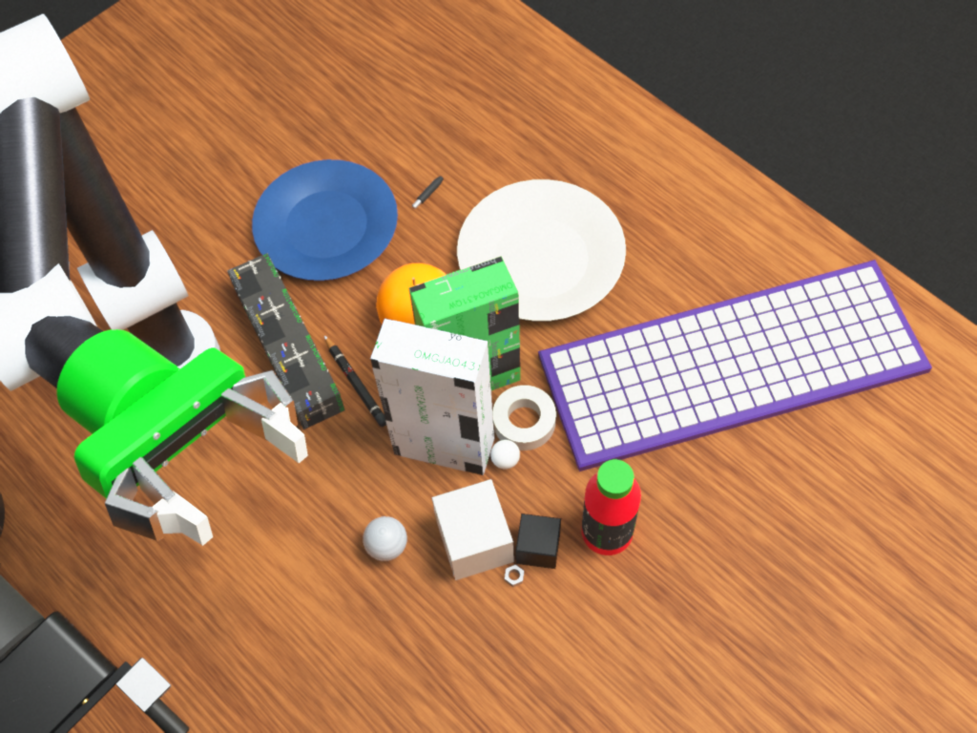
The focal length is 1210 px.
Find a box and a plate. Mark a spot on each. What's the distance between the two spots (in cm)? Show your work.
Box: at (286, 341), depth ≈ 117.4 cm
Plate: at (324, 219), depth ≈ 128.2 cm
Difference in the image plane ≈ 13.3 cm
Depth difference = 128.2 − 117.4 = 10.8 cm
Straight-line distance = √(difference in the image plane² + depth difference²) = √(13.3² + 10.8²) = 17.1 cm
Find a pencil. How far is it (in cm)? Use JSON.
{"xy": [356, 383], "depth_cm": 118.3}
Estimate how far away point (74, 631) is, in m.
0.80
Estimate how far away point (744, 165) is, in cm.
130.2
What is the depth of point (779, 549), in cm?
109.9
